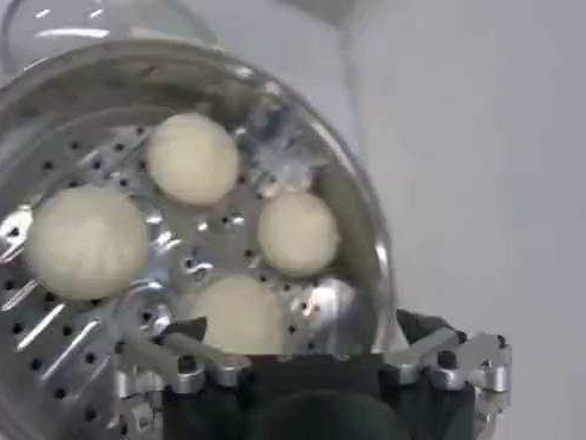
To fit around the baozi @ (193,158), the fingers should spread 3 inches.
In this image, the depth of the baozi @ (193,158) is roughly 12 inches.
